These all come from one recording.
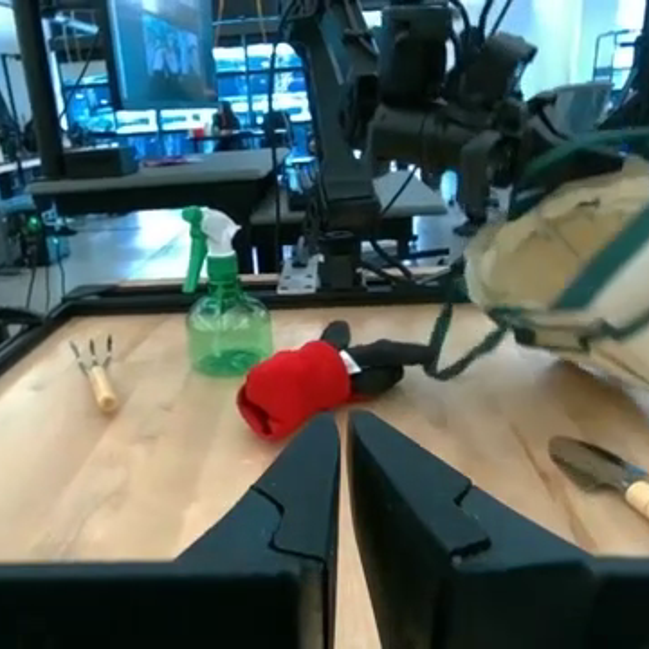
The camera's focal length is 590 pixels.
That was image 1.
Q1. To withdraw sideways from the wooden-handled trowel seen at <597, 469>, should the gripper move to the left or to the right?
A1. left

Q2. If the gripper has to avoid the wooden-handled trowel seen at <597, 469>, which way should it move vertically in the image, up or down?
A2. up

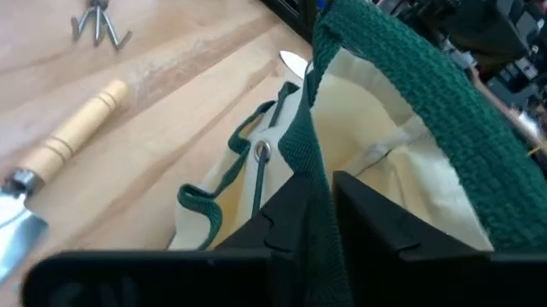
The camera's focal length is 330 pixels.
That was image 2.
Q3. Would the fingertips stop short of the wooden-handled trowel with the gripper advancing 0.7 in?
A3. yes

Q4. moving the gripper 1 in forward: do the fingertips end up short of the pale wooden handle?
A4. yes

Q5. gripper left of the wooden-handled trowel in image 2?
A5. no

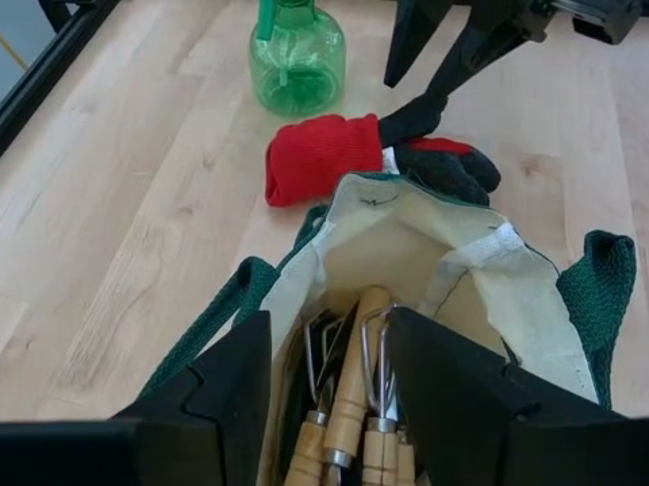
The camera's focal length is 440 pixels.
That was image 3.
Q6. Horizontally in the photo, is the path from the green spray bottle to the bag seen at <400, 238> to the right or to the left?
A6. right

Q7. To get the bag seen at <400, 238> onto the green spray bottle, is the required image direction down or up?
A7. up

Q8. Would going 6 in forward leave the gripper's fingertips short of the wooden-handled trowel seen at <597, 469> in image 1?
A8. yes

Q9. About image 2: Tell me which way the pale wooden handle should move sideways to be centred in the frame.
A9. right

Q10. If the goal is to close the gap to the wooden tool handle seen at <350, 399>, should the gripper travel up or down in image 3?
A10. down

